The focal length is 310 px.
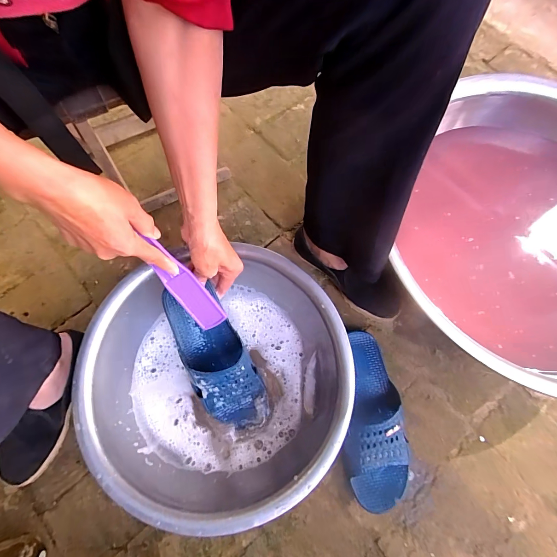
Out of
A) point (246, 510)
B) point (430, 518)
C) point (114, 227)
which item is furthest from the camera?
point (430, 518)

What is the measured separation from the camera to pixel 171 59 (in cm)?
28.4

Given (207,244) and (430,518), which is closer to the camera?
(207,244)

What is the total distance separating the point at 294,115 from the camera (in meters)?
0.72

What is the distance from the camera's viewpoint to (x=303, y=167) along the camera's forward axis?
0.69m

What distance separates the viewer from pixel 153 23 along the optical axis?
10.54 inches

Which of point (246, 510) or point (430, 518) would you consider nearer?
point (246, 510)

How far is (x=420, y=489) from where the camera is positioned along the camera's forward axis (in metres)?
0.48

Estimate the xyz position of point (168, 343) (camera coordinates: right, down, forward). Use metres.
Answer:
(-0.190, 0.112, 0.539)

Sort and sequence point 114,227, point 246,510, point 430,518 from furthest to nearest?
point 430,518 > point 246,510 > point 114,227

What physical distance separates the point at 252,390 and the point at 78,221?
0.33 metres

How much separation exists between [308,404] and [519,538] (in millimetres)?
349

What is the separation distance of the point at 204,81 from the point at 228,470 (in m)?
0.51

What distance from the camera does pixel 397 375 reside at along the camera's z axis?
0.54m

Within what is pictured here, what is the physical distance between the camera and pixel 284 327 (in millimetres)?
549

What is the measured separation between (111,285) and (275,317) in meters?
0.32

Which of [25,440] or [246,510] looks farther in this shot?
[25,440]

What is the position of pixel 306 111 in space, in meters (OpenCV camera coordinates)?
(0.065, -0.388, 0.724)

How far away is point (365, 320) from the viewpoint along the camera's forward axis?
22.61 inches

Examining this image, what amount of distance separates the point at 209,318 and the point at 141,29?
337 mm

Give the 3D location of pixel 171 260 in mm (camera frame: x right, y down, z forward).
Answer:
(-139, -23, 405)

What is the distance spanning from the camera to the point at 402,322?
0.57 m

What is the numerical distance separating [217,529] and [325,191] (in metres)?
0.45
